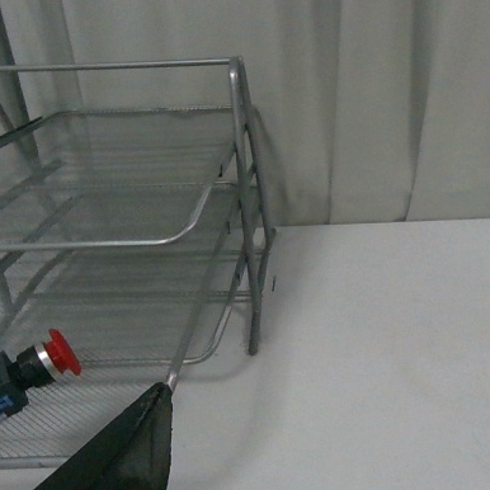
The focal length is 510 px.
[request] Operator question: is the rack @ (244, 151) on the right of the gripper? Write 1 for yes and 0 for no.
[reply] 0
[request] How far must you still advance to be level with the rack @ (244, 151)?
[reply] About 0.426 meters, forward only.
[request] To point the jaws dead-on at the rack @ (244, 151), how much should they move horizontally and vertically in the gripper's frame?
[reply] Move 0.084 meters to the left and 0.081 meters down.
